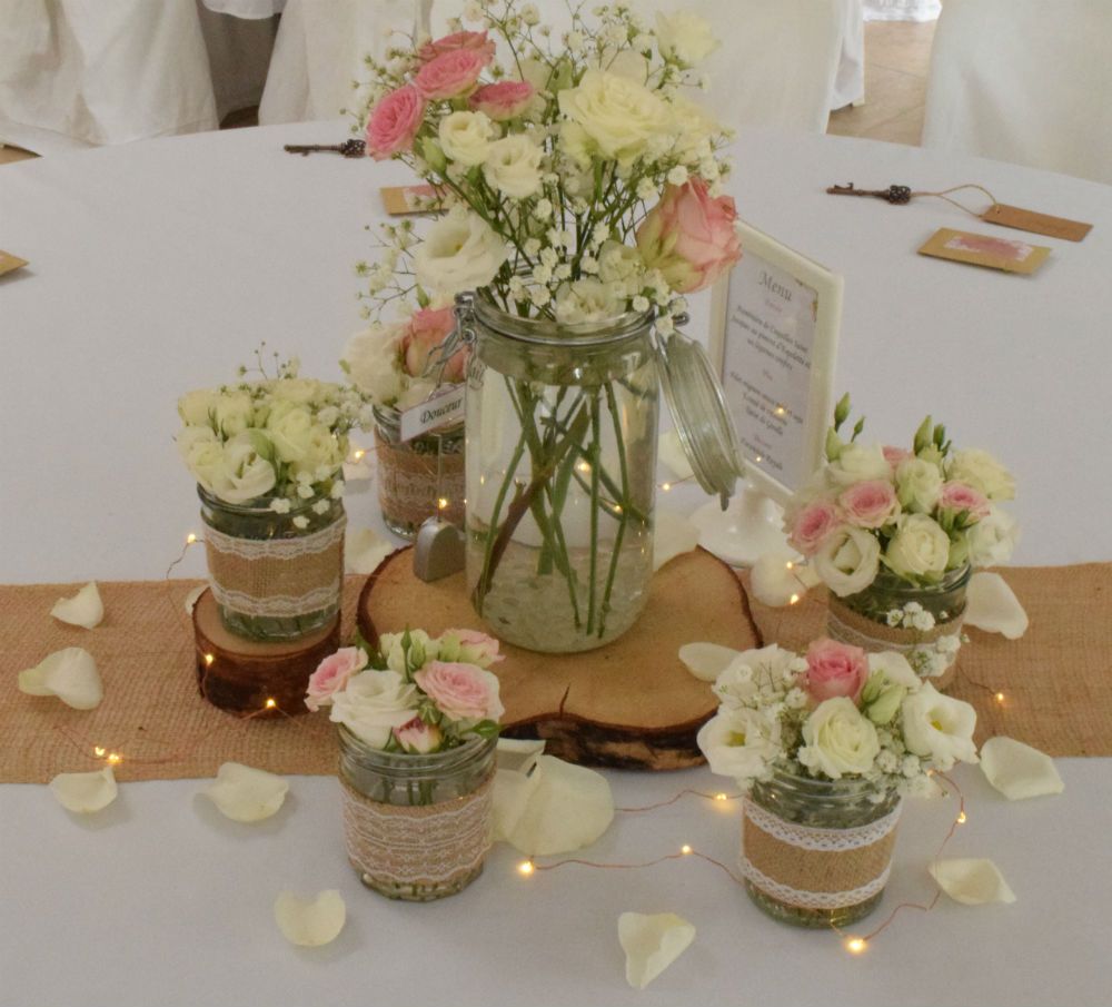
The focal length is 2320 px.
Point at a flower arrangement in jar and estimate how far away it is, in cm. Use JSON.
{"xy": [827, 770], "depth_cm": 118.0}
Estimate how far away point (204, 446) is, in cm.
132.4
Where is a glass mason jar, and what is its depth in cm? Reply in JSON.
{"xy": [561, 475], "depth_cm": 135.8}
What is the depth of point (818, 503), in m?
1.35
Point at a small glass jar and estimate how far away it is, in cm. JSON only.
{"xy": [416, 817], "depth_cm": 122.9}
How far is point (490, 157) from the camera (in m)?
1.21
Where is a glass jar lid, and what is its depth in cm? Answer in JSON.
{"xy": [698, 414], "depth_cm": 135.7}
